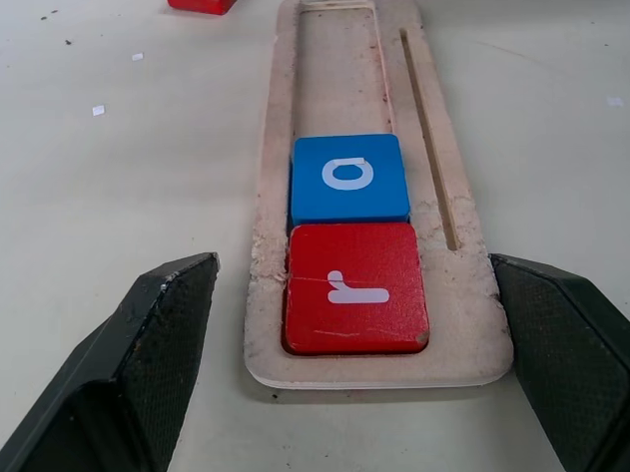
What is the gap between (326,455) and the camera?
0.08m

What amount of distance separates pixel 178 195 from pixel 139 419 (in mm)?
73

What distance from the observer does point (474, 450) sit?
7.9 centimetres

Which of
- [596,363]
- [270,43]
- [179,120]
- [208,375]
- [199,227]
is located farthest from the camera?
[270,43]

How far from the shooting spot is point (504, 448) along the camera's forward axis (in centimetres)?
7.9

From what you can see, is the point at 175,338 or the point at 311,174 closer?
the point at 175,338

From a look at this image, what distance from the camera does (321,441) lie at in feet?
0.27

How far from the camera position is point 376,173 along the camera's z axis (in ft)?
0.35

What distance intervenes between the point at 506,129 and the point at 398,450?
0.10 m

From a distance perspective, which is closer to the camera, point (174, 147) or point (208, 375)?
point (208, 375)

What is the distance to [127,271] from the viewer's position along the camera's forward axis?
0.347ft

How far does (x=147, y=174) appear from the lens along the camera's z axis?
0.13 metres

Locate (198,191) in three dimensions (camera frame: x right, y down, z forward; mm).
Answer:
(-36, -14, 120)

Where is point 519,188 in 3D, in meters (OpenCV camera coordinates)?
(0.061, -0.014, 0.115)

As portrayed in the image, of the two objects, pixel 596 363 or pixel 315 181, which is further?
pixel 315 181

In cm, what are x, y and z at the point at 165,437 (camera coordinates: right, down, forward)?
(-2.9, 3.9, 7.3)

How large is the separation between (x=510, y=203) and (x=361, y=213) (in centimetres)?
4.6

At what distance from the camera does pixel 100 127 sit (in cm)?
14.1

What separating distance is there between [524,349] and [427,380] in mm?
21

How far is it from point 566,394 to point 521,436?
1.8cm

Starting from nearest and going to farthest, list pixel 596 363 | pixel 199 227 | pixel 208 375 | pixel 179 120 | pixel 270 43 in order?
pixel 596 363
pixel 208 375
pixel 199 227
pixel 179 120
pixel 270 43

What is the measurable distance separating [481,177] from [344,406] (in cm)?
7.8

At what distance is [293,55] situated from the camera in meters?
0.15
